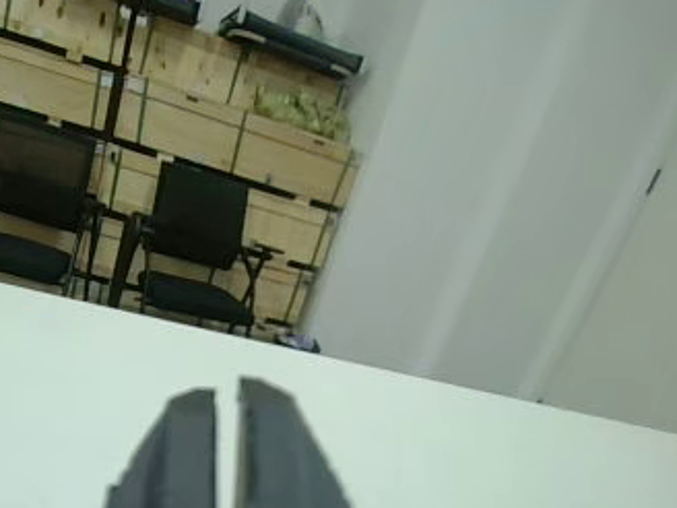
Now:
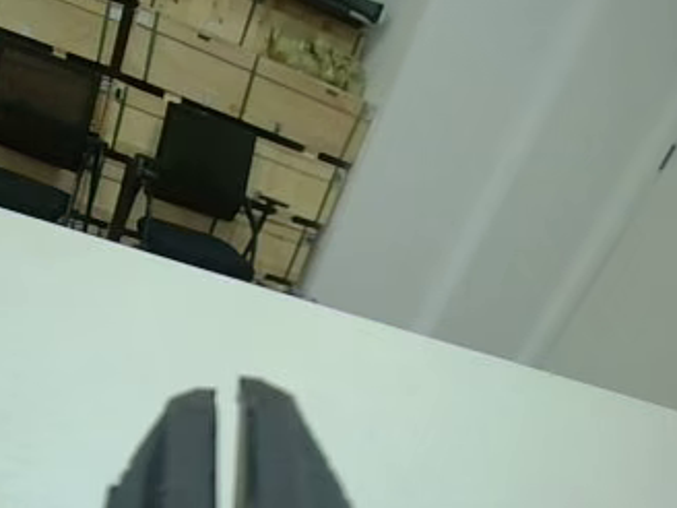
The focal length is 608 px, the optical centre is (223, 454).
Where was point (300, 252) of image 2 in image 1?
[298, 295]
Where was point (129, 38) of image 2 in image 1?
[120, 103]
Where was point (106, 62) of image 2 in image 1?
[100, 128]
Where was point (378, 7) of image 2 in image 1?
[358, 59]
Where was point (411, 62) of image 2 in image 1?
[394, 109]
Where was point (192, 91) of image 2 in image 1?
[184, 150]
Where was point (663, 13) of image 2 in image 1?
[636, 45]
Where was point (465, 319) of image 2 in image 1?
[466, 350]
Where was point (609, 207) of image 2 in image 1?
[600, 234]
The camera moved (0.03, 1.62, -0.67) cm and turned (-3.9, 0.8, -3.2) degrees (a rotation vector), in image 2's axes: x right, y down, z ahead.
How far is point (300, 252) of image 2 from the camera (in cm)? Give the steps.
In image 1: (298, 295)
Lens distortion: small
Corrected for the turn = (298, 295) rotated by (3.9, -0.8, 3.2) degrees = (301, 255)
Disparity in y = 255 - 252 = 3 px, too small to triangulate
Estimated depth ≈ 335.8 cm
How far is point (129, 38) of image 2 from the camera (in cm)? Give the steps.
In image 1: (120, 103)
Lens distortion: small
Corrected for the turn = (120, 103) rotated by (3.9, -0.8, 3.2) degrees = (128, 39)
Disparity in x = 128 - 129 = -1 px, too small to triangulate
Estimated depth ≈ 303.8 cm
